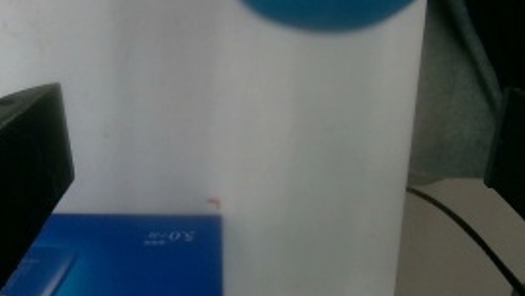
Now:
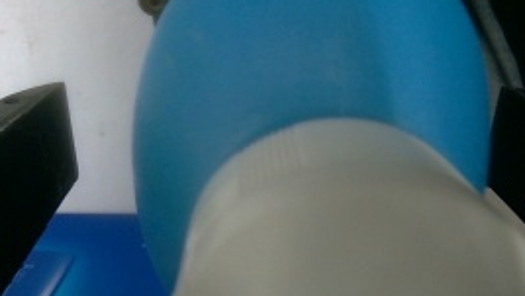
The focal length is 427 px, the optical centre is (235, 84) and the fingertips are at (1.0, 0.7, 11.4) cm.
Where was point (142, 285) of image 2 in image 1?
[144, 281]
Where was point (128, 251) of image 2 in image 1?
[130, 250]
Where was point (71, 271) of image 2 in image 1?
[74, 268]
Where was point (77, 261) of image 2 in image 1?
[80, 258]
